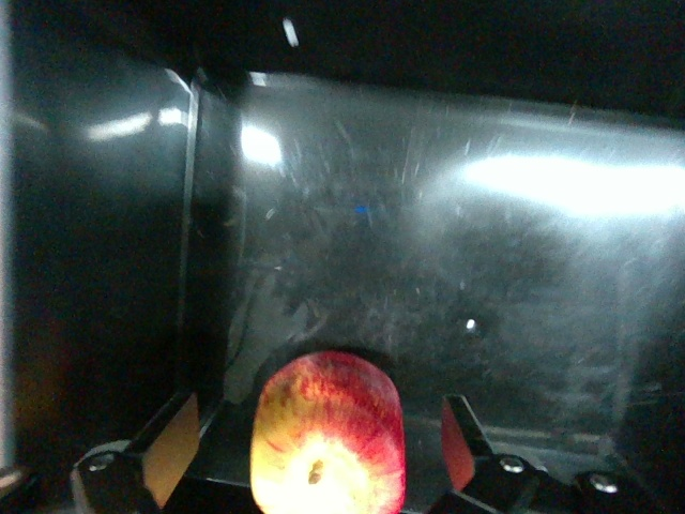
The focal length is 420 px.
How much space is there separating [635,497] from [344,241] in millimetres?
146

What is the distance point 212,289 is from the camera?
0.216m

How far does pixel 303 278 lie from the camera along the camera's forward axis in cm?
21.2

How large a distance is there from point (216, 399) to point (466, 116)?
7.67 inches

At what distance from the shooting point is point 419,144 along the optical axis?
0.645 ft

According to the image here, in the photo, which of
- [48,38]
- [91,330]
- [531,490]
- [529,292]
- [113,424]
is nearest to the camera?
[531,490]

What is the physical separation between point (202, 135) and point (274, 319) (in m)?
0.099

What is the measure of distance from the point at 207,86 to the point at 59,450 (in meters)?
0.165

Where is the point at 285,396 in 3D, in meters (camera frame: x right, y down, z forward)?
(-0.025, 0.055, 0.168)

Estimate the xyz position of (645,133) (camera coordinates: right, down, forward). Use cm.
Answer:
(13.6, -5.8, 18.6)

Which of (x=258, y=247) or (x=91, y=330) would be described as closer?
(x=91, y=330)

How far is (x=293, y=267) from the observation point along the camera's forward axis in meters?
0.211

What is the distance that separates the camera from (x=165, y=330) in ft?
0.685

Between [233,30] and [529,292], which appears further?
[529,292]

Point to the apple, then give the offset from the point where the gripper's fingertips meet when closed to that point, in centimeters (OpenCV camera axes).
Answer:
[328, 435], offset (0.4, 0.2, -1.2)

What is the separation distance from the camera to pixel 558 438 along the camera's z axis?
0.212 meters

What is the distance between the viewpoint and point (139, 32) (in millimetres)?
152

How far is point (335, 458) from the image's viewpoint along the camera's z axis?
15.0cm
